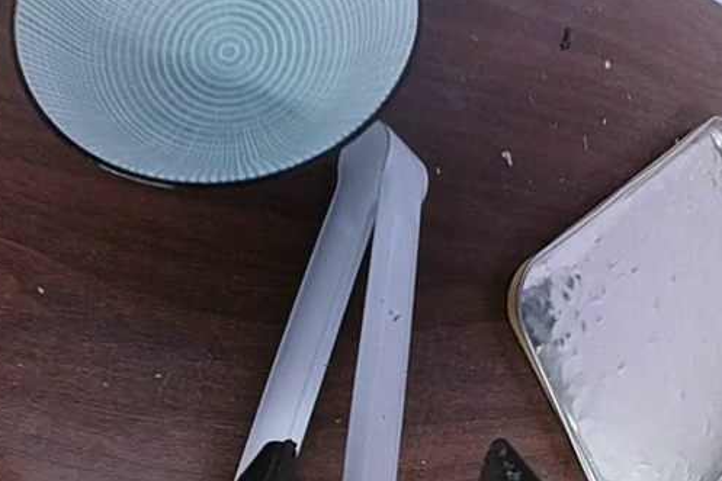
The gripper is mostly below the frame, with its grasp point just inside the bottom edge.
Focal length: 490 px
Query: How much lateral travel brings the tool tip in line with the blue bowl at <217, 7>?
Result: 5.9 centimetres left
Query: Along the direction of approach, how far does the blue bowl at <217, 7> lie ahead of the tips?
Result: around 10.6 centimetres
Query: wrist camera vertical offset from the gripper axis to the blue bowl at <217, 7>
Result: 8.5 centimetres up
